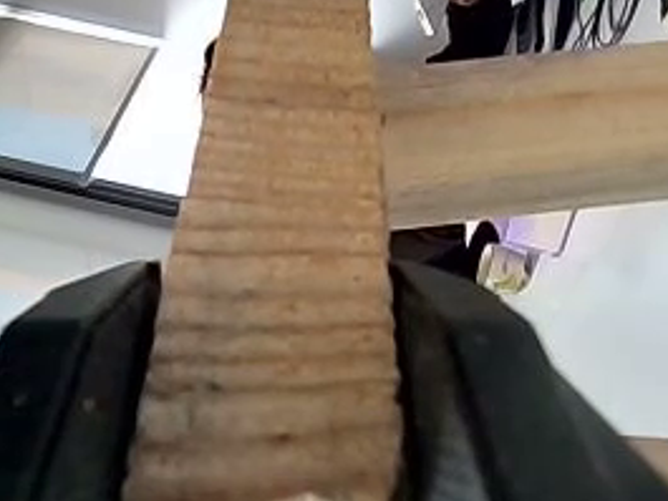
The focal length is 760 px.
Input: Estimate the distance from the camera to point (500, 253). Reply in plain English.
Output: The camera is 0.801m from point (500, 253).
Input: depth of point (336, 197)
Reply in plain English.
Output: 0.103m or so.
Input: What's the distance to point (177, 363) from the camera position? Reply in plain English.
Output: 0.083m.
Input: I want to know how far point (258, 381) is from the camera. Reply in plain English.
Output: Close to 0.083m.
